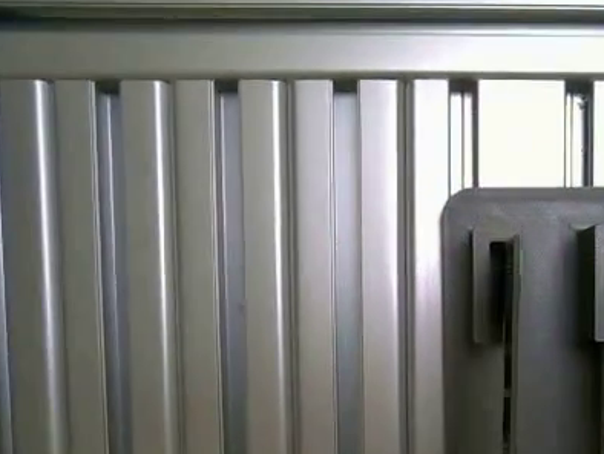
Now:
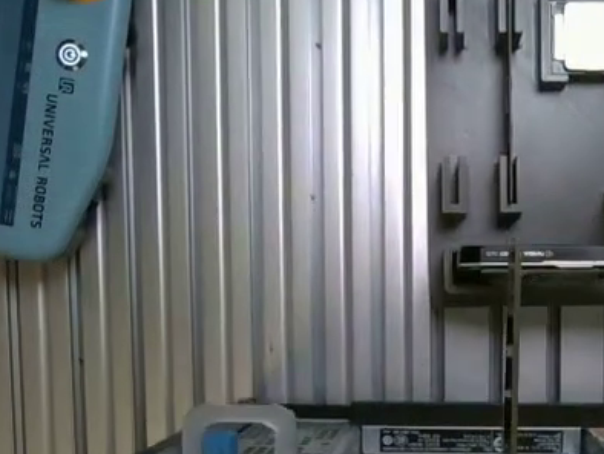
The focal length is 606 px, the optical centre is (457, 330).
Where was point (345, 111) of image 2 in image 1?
[296, 449]
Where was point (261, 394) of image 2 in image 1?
out of view
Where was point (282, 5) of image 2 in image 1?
[177, 252]
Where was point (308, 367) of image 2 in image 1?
out of view
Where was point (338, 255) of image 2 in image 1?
out of view
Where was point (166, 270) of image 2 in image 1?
out of view
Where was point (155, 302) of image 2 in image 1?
out of view
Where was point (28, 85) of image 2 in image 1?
out of view
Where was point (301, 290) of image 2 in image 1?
out of view
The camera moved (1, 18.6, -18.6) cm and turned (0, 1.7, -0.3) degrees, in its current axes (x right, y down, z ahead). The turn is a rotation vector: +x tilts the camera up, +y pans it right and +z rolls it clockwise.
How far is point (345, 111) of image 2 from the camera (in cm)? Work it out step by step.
Same point in image 1: (296, 449)
Lens distortion: small
Corrected for the turn = (296, 449) rotated by (0, -1.7, 0.3) degrees = (276, 449)
Shift in y = 449 - 111 = 338 px
Pixels from centre = 449 - 330 = 119 px
Depth = (focal length * move down - pixels from centre * move ahead) / shift = (606 * 18.6 - 119 * (-18.6)) / 338 = (11271.6 - (-2213.4)) / 338 = 13485 / 338 = 39.9 cm
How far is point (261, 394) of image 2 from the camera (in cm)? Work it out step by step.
Same point in image 1: out of view, so can't triangulate
Depth ~ 40.1 cm
